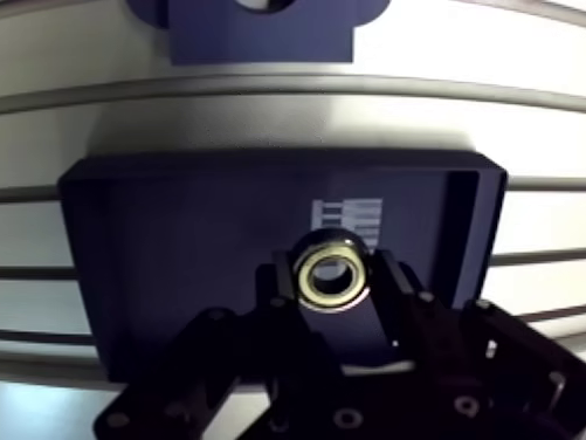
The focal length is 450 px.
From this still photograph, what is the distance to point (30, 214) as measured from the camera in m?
0.216

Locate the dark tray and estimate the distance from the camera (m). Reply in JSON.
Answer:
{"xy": [171, 246], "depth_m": 0.227}

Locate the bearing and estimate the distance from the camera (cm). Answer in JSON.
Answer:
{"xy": [331, 272], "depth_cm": 18.4}

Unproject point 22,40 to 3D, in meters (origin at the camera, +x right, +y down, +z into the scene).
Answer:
(-0.129, -0.089, 0.176)

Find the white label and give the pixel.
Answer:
(347, 217)

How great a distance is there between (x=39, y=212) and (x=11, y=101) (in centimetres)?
6.3

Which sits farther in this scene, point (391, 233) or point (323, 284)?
point (391, 233)

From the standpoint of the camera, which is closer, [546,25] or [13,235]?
[546,25]

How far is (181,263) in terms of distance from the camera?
23.2 centimetres

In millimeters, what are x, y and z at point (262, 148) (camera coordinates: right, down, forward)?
(-14, -35, 214)

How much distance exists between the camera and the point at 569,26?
0.199 m

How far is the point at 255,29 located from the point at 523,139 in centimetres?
15.8

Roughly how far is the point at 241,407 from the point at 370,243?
0.138 meters

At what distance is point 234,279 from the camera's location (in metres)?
0.238

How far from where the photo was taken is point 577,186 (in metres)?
0.246

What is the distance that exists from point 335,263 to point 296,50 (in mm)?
87

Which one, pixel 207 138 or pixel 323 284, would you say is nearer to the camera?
pixel 323 284

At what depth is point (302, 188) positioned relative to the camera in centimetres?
22.0

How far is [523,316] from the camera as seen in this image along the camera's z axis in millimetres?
286

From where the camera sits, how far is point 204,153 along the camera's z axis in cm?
20.7
